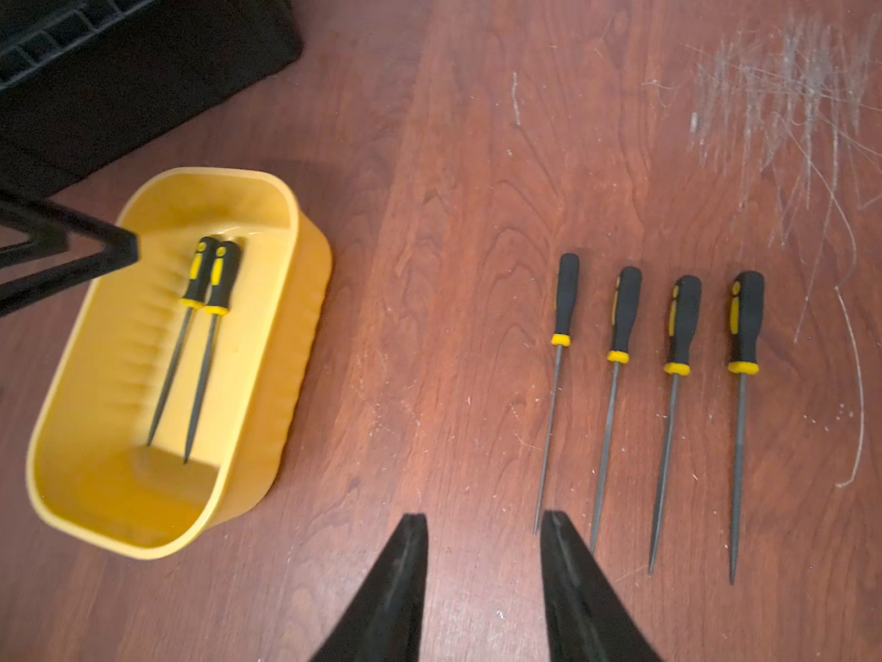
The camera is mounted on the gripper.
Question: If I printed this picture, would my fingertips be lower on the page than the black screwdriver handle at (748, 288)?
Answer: yes

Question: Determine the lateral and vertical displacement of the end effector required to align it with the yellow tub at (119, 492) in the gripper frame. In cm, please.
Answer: left 27.7; down 14.1

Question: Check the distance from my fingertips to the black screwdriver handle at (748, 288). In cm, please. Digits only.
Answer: 22.6

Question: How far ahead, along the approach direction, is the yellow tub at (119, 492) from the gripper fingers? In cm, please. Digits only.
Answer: 13.1

